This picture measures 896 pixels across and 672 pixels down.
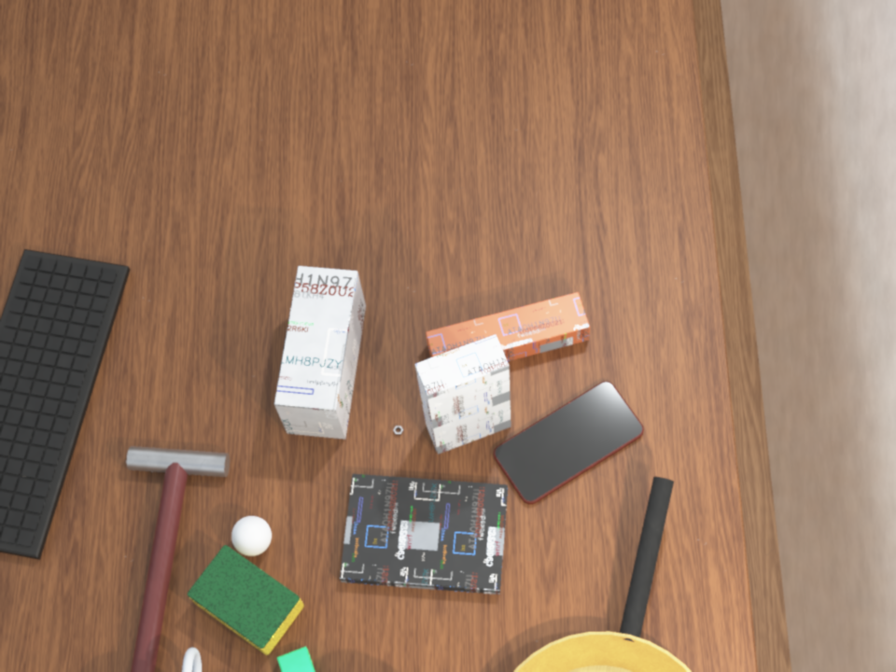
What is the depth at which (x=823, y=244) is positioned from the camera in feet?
6.626

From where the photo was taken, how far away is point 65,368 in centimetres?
171.6

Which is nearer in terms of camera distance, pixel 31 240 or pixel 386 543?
pixel 386 543

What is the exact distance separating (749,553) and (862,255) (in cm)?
78.3

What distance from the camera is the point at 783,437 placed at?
7.758 feet

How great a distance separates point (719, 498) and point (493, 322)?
31.6 cm

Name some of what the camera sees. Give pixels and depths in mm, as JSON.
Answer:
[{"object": "sponge", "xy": [245, 599], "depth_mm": 1575}, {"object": "ball", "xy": [251, 536], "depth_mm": 1600}]

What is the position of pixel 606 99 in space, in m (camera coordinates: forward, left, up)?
(1.838, -0.194, 0.290)

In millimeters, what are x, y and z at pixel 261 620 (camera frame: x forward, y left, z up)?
(1566, 195, -297)

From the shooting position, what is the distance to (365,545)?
1614mm

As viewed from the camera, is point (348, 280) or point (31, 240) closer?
point (348, 280)

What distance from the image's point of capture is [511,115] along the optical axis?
1836mm

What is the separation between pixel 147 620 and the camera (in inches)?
62.44

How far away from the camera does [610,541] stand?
1621mm

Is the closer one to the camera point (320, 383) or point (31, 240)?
point (320, 383)

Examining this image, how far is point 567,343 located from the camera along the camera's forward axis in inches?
67.09

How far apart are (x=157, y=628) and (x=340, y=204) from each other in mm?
544

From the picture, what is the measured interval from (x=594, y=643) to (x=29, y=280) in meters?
0.779
